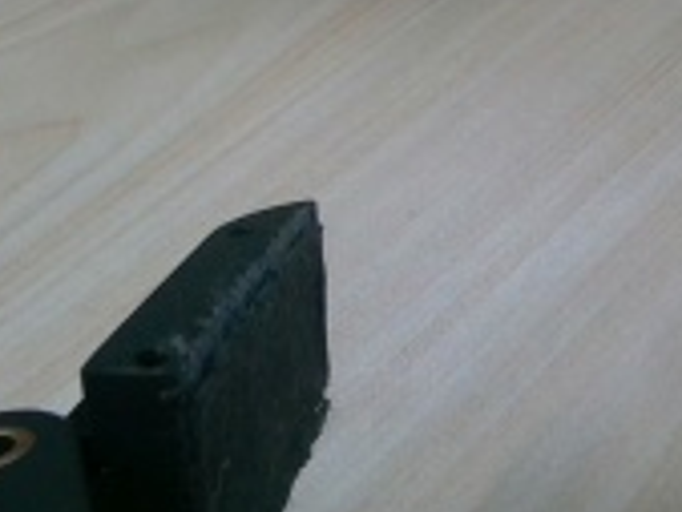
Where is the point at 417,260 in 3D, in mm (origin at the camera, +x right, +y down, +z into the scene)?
(15, 1, 167)

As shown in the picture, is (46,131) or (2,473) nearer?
(2,473)

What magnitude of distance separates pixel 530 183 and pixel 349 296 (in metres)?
0.044

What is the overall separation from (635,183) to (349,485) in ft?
0.269

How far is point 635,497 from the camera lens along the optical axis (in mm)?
137

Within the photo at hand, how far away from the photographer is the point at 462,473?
143 millimetres

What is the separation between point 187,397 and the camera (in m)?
0.067

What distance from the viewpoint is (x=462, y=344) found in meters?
0.156

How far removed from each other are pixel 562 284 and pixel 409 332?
0.030 metres

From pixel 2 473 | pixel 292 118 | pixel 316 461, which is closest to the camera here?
pixel 2 473

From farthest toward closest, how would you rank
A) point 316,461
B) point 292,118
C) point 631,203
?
point 292,118 > point 631,203 > point 316,461

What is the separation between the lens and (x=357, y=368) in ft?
0.511

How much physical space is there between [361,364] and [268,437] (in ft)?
0.251

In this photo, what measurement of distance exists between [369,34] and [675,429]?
0.112 m

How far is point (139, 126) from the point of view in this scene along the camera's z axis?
192 millimetres

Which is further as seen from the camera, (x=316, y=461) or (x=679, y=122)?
(x=679, y=122)

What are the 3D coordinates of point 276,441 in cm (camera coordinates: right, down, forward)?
(-0.5, 1.6, 8.1)

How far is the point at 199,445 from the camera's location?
0.223ft

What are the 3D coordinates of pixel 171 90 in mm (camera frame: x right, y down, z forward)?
(-35, -35, 197)

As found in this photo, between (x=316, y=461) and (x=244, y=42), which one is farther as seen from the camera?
(x=244, y=42)

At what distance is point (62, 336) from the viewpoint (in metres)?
0.166

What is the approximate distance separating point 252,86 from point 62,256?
0.171ft

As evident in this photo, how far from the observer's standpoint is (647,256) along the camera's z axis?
161 mm
